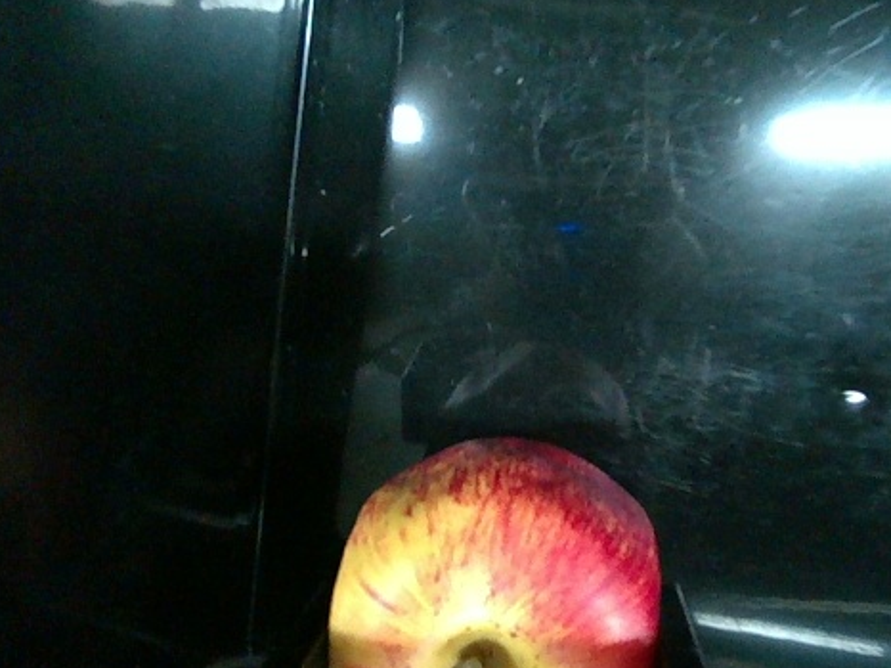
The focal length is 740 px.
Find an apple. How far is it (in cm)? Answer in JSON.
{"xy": [494, 600], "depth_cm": 12.5}
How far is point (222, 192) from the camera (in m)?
0.15
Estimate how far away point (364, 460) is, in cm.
19.7
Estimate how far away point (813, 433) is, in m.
0.19
